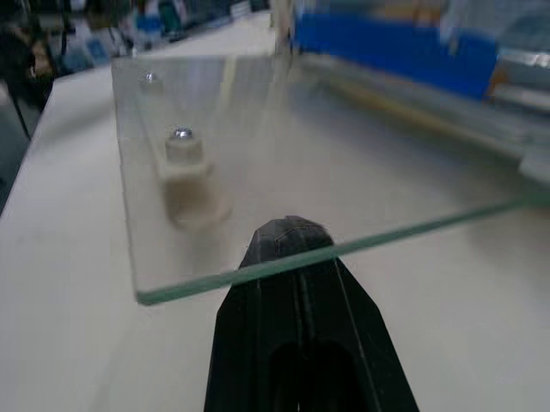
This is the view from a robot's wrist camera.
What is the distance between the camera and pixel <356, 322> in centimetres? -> 6.1 centimeters.
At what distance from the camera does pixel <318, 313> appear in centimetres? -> 6.1 centimeters.
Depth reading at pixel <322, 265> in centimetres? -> 6.9 centimeters.
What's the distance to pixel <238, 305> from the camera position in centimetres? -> 6.3 centimeters.
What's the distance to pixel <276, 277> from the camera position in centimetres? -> 6.6 centimeters.
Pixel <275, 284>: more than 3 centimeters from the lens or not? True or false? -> True.
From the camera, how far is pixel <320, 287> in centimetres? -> 6.4 centimeters.
